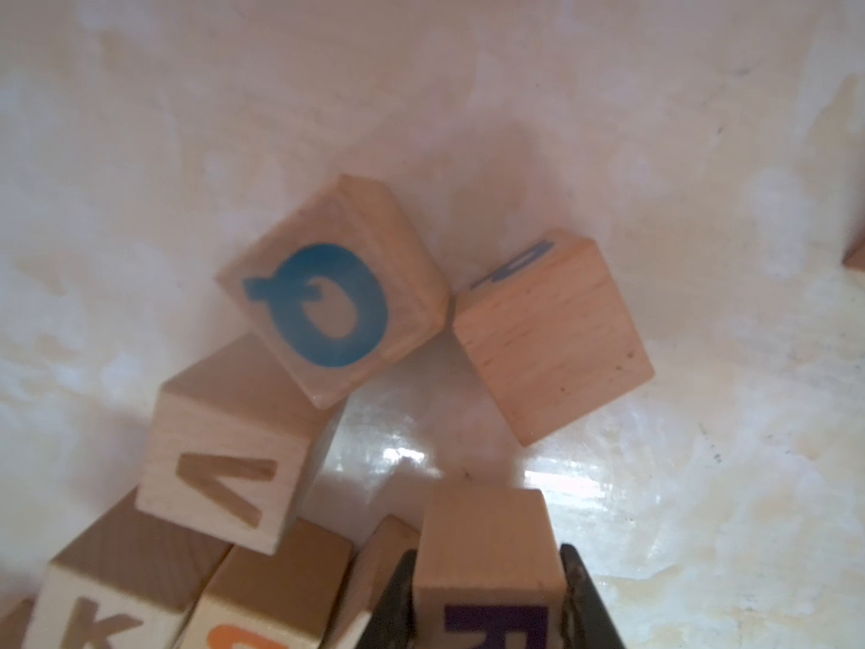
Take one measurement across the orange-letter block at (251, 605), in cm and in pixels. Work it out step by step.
True span ≈ 2.8 cm
Opposite edges: (208, 586), (321, 638)
Apparent span = √((321 - 208)² + (638 - 586)²) = 124 px
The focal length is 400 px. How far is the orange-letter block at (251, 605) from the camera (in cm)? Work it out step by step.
Distance = focal length · true span / apparent span = 400 · 2.8 / 124 = 9.0 cm
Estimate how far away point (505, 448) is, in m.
0.113
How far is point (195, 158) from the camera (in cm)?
9.0
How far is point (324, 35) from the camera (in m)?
0.083
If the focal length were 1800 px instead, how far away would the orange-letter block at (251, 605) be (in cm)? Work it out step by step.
Distance = focal length · true span / apparent span = 1800 · 2.8 / 124 = 40.6 cm
